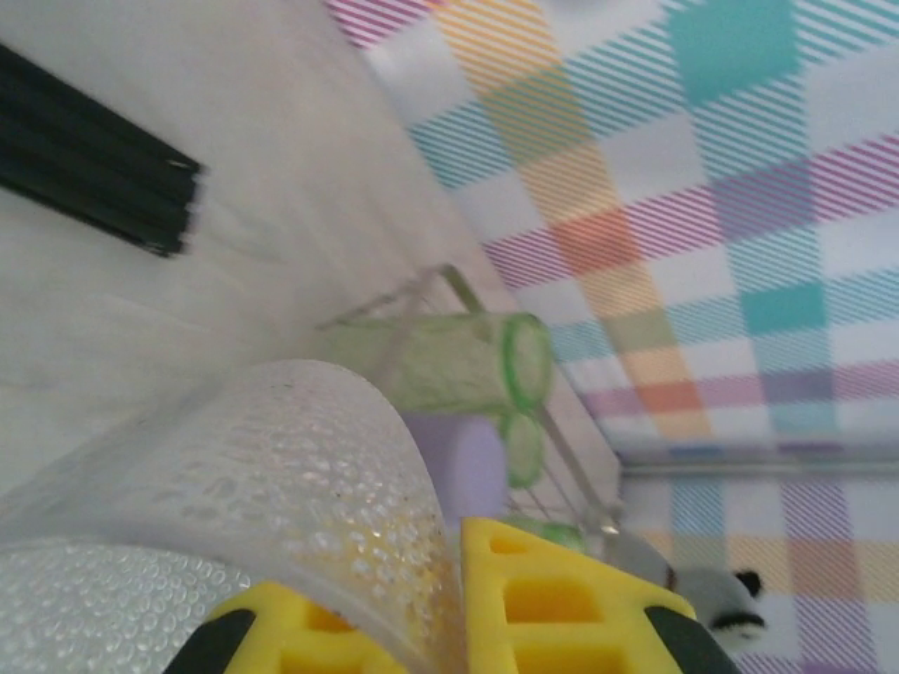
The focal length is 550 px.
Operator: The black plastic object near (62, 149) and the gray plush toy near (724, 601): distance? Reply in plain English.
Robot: In the real scene, the black plastic object near (62, 149) and the gray plush toy near (724, 601) are separated by 0.764 m, point to point.
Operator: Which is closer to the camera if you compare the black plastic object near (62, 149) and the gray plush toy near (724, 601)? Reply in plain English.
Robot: Weighing the black plastic object near (62, 149) against the gray plush toy near (724, 601) for camera distance, the nearer is the black plastic object.
